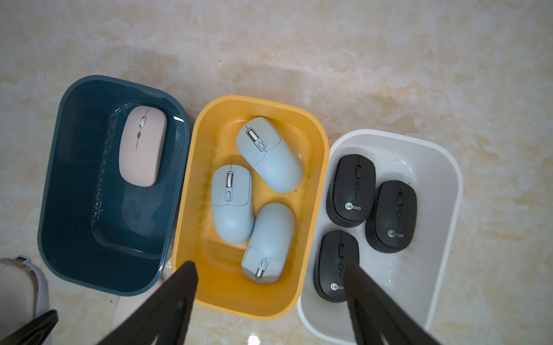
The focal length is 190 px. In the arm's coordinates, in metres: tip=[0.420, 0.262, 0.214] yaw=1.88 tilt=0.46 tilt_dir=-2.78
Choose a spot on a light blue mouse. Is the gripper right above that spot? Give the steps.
Light blue mouse: pixel (231, 181)
Going straight down, the gripper lands at: (275, 204)
Offset right in the image ≈ -0.060 m
Offset up in the image ≈ 0.031 m
Image right, in the arm's axes = (cos(yaw), sin(yaw)) = (cos(1.88), sin(1.88)) = (-0.304, 0.953)
Image up, in the arm's axes = (-sin(yaw), cos(yaw)) = (-0.953, -0.304)
Move = offset right · image right + offset up · image up = -0.060 · (-0.304, 0.953) + 0.031 · (-0.953, -0.304) = (-0.011, -0.067) m
New position = tip + move = (0.420, 0.262) + (-0.011, -0.067) = (0.409, 0.195) m
Length of the move = √((-0.011)² + (-0.067)²) = 0.068 m
Lined up (within 0.02 m)? 0.068 ≥ 0.02, so no
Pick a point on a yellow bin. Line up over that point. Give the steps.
Yellow bin: pixel (227, 292)
Going straight down, the gripper lands at: (275, 204)
Offset right in the image ≈ -0.064 m
Offset up in the image ≈ -0.109 m
Image right, in the arm's axes = (cos(yaw), sin(yaw)) = (cos(1.88), sin(1.88)) = (-0.304, 0.953)
Image up, in the arm's axes = (-sin(yaw), cos(yaw)) = (-0.953, -0.304)
Move = offset right · image right + offset up · image up = -0.064 · (-0.304, 0.953) + (-0.109) · (-0.953, -0.304) = (0.123, -0.028) m
New position = tip + move = (0.420, 0.262) + (0.123, -0.028) = (0.543, 0.234) m
Length of the move = √(0.123² + (-0.028)²) = 0.126 m
Lined up before the move (within 0.02 m)? 0.126 ≥ 0.02, so no
